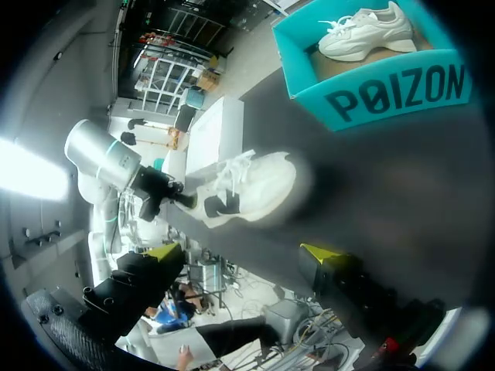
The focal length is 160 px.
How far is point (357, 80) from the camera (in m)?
0.148
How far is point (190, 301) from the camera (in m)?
2.064
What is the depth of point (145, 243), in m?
3.095
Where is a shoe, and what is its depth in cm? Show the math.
Pixel: (250, 188)
Edges: (223, 169), (265, 217)
Size in the image = √((265 − 223)² + (217 − 169)²) = 64 px
Real size ≈ 11.4 cm
Depth = focal length × real size / size in the image = 160 × 11.4 / 64 = 28.5 cm
